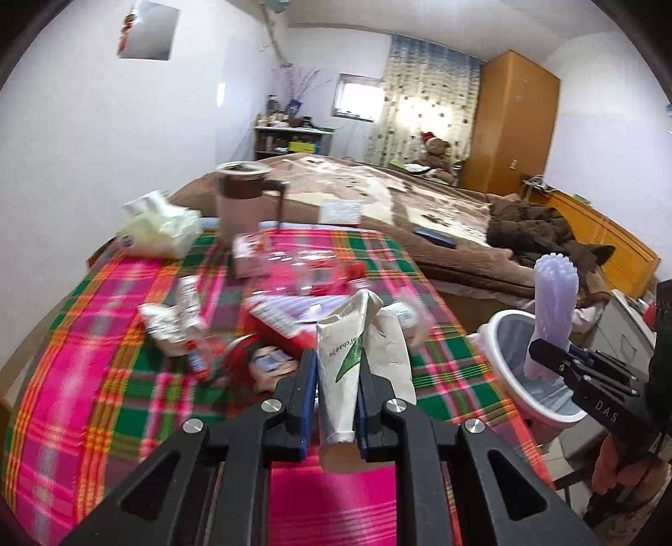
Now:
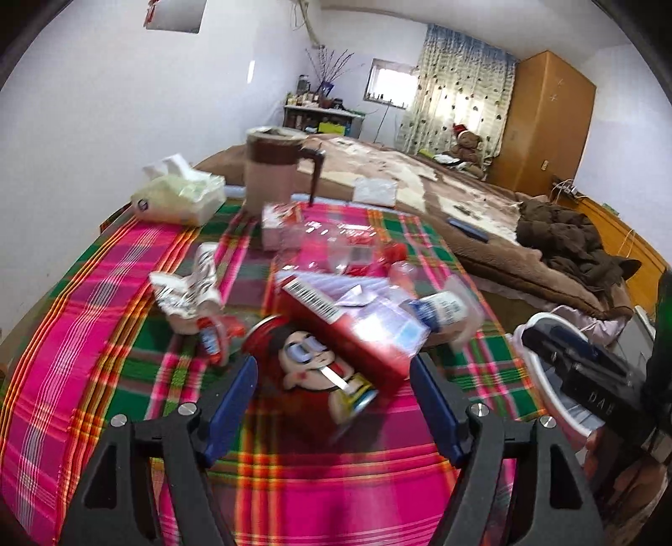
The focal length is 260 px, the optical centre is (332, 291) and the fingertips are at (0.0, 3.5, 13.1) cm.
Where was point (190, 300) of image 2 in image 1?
[179, 326]
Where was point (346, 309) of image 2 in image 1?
[305, 325]
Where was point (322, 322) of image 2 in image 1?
[282, 337]
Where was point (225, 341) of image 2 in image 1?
[211, 358]
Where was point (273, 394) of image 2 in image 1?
[246, 399]
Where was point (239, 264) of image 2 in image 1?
[218, 292]
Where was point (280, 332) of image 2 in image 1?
[253, 347]
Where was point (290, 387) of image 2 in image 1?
[259, 391]
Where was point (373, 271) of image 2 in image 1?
[334, 289]
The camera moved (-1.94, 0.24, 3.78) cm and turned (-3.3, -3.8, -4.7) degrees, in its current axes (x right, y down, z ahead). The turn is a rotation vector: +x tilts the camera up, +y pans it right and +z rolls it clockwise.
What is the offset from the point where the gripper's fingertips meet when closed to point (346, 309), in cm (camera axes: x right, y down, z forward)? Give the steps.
Match in image 1: (305, 325)
Lens distortion: small
With the camera's turn undone = (305, 325) rotated by (3.3, 3.8, 4.7) degrees = (320, 308)
Shift in x = 320 - 346 = -26 px
Pixels from centre = 320 - 332 = -12 px
Depth = (focal length * move right - pixels from centre * move ahead) / shift = (260 * (-1.94) - (-12) * 3.78) / (-26) = (-504.4 - (-45.36)) / (-26) = -459.04 / (-26) = 17.7 cm
Right of the camera = (x - centre x) * depth / focal length = (346 - 332) * 17.7 / 260 = 1.0 cm
Down from the camera = (y - centre y) * depth / focal length = (309 - 291) * 17.7 / 260 = 1.2 cm
Offset = (right, down, depth) - fingertips = (1.0, 1.2, 17.7) - (0.0, 3.5, 13.1) = (1.0, -2.3, 4.6) cm
Would closing now pinch that exact spot? no
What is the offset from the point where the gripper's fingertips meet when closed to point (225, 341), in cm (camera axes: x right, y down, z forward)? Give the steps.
Match in image 1: (211, 358)
Lens distortion: too large to triangulate
Depth ≈ 17.5 cm
Right of the camera ≈ -7.7 cm
Down from the camera ≈ 3.6 cm
Offset = (right, down, depth) - fingertips = (-7.7, 3.6, 17.5) - (0.0, 3.5, 13.1) = (-7.7, 0.1, 4.4) cm
Would closing now pinch that exact spot? no
